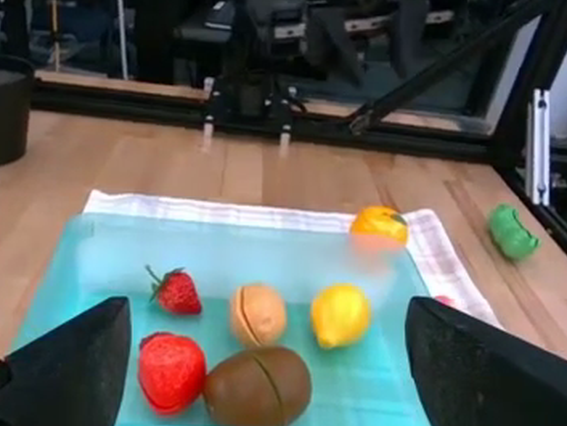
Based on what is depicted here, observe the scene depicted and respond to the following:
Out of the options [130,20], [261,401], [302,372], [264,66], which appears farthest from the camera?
[130,20]

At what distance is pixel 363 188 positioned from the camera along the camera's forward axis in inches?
25.87

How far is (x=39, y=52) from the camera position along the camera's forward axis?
2284mm

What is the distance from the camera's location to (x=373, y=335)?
1.361 ft

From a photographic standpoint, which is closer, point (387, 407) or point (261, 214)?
point (387, 407)

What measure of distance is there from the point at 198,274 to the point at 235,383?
0.433 ft

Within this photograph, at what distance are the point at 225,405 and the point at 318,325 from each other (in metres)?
0.109

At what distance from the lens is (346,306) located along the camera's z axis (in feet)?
1.248

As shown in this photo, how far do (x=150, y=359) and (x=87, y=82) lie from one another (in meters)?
0.624

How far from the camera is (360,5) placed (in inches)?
20.15

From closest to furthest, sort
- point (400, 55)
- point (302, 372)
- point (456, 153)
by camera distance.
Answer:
point (302, 372) → point (400, 55) → point (456, 153)

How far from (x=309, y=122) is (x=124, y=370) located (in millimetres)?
680

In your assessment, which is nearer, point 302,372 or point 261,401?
point 261,401

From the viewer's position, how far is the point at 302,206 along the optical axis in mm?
591

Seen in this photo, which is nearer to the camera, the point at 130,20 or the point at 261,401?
the point at 261,401

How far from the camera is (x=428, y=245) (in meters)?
0.541

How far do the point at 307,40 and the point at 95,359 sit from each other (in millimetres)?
469

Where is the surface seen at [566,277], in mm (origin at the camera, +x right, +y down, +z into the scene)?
(279, 65, 555)

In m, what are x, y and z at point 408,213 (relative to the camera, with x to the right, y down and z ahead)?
(0.140, 0.001, 0.620)

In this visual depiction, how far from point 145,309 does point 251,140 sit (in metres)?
0.385

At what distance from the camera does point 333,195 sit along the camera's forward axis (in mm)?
626

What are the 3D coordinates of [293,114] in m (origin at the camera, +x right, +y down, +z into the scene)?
(0.011, -0.140, 0.760)

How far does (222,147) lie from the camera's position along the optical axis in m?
0.698
